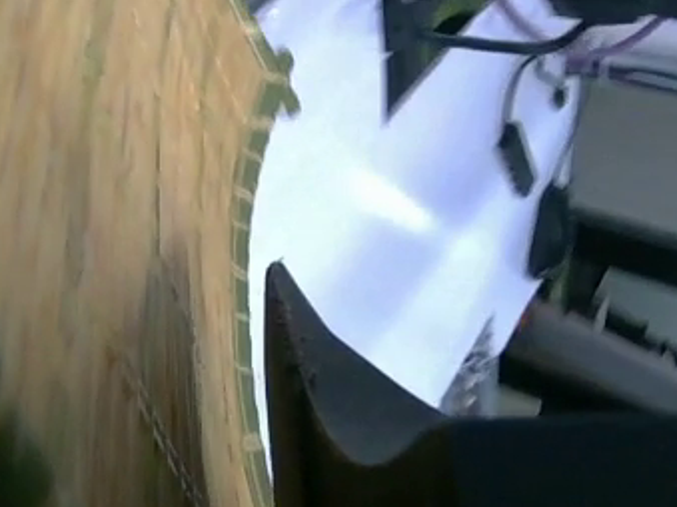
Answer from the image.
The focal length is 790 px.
<question>Need to know if pixel (324, 166) is further from the camera than pixel (644, 154). Return a boolean.</question>
<answer>False</answer>
<question>Need to know if pixel (342, 42) is further from the camera than pixel (654, 190). Return a boolean.</question>
<answer>False</answer>
<question>Need to know if pixel (360, 262) is further from the camera than pixel (354, 2). Return a boolean.</question>
<answer>True</answer>
<question>Not the pixel distance, the real one: how far is pixel (354, 2) from pixel (360, 262)?</question>
<answer>Around 17.9 cm</answer>
<question>Distance from pixel (342, 42) to pixel (324, 166)?</question>
<answer>Around 6.9 cm</answer>
<question>Pixel (660, 204) — depth?</question>
<answer>Around 336.5 cm</answer>
